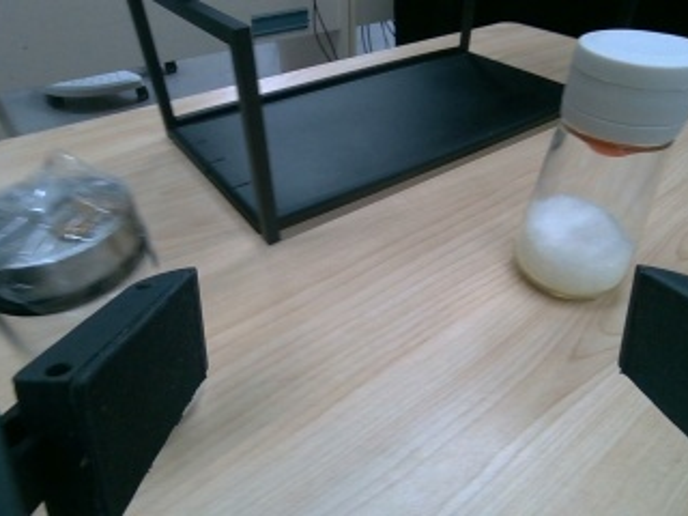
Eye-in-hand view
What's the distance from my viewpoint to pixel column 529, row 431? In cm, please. About 20.7 centimetres from the camera.
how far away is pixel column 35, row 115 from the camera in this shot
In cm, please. Close to 208.3 centimetres.
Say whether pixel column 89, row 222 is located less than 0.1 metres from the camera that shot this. No
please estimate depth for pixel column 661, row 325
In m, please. That's 0.085 metres.
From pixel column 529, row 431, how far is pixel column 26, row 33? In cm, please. That's roughly 160.5 centimetres.
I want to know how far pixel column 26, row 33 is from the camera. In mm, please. It's roughly 1302 millimetres from the lens.
